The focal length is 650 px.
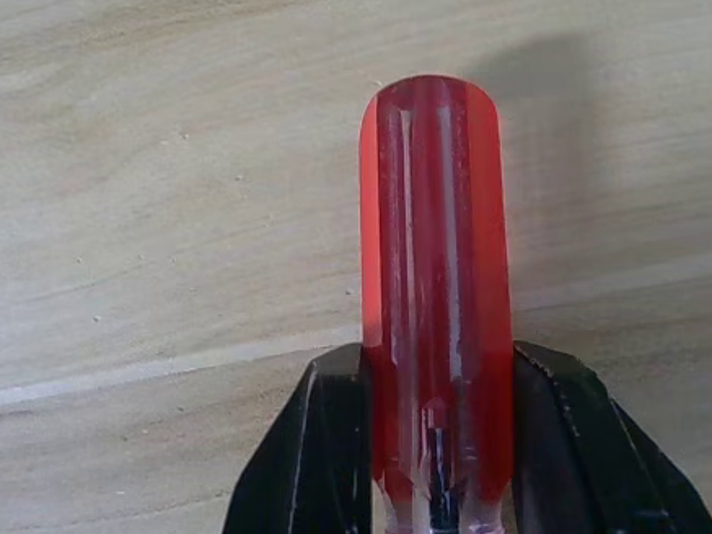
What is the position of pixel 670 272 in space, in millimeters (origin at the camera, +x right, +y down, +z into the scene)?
(53, 1, 106)

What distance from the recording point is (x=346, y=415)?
0.079 metres

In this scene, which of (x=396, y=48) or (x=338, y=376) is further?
(x=396, y=48)

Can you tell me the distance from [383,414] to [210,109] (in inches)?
2.80

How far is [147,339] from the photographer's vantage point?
0.123m

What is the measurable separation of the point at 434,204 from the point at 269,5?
63 mm

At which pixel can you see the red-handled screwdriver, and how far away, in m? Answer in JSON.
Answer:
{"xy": [435, 324], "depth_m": 0.091}

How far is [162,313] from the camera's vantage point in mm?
123

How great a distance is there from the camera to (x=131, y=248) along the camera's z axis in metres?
0.127

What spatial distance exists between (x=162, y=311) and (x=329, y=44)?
0.060 m

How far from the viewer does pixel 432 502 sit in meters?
0.089

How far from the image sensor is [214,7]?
133 mm

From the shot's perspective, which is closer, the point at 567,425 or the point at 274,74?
the point at 567,425

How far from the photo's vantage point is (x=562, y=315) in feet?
0.356

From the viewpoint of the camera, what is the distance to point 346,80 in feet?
0.409

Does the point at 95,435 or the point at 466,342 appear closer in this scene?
the point at 466,342

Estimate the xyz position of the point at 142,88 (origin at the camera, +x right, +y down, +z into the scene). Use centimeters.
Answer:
(-4.3, -3.6, 13.3)

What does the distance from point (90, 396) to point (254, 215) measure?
4.7 centimetres
